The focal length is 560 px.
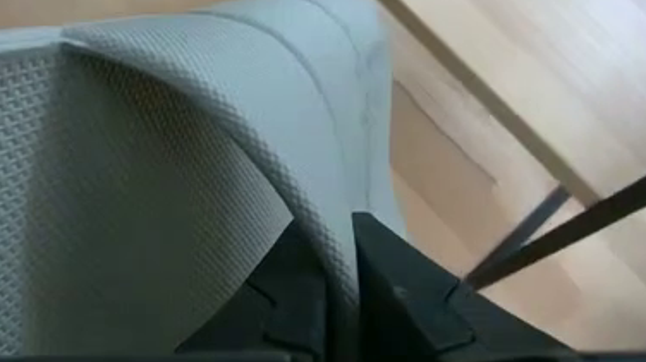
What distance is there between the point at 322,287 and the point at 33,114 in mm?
55

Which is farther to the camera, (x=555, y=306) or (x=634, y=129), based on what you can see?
(x=555, y=306)

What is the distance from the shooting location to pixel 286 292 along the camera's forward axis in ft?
0.237

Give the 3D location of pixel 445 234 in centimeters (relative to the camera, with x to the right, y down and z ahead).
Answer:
(8.5, 3.6, 39.9)

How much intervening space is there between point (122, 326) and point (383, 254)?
2.41 inches

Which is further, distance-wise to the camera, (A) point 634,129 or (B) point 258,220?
(A) point 634,129

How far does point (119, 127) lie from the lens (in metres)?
0.100

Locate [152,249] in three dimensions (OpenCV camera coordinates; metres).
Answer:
(-0.035, 0.014, 0.114)

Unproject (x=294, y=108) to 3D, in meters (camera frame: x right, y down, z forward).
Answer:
(-0.005, -0.012, 0.093)

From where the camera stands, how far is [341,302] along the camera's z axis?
0.081 meters

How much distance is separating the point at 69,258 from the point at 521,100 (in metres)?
0.223

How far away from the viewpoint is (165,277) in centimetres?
11.7

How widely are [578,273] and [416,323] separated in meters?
0.383

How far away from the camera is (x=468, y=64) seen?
0.886 feet

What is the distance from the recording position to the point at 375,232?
9.5cm

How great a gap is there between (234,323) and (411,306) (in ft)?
0.072

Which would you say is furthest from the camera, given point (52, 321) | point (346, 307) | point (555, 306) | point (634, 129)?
point (555, 306)

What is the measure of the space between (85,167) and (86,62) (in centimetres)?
2.0

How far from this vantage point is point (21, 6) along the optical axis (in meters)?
0.399

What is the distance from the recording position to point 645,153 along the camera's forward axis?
26.9cm

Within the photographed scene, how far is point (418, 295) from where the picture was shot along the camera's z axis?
7.3 centimetres

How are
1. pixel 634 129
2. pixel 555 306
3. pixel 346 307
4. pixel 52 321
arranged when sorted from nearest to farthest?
pixel 346 307, pixel 52 321, pixel 634 129, pixel 555 306

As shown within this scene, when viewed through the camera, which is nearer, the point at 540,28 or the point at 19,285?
the point at 19,285
